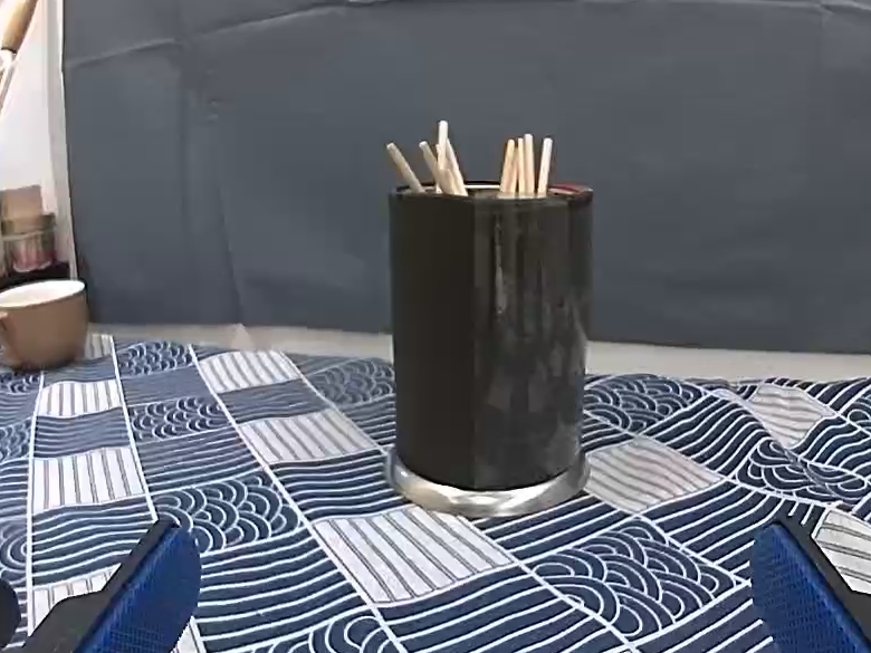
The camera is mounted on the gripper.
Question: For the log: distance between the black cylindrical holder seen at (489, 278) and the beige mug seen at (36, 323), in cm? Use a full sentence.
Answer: The Euclidean distance from the black cylindrical holder seen at (489, 278) to the beige mug seen at (36, 323) measures 44 centimeters.

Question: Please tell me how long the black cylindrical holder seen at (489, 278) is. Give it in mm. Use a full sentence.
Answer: The longest visible dimension of the black cylindrical holder seen at (489, 278) is 163 millimeters.

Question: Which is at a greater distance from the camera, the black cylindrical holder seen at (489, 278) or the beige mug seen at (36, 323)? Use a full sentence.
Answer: Of the black cylindrical holder seen at (489, 278) and the beige mug seen at (36, 323), the one with the larger depth is the beige mug.

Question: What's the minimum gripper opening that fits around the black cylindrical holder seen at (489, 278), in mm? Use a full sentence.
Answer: From the image, the width of the black cylindrical holder seen at (489, 278) is estimated at 98 millimeters.

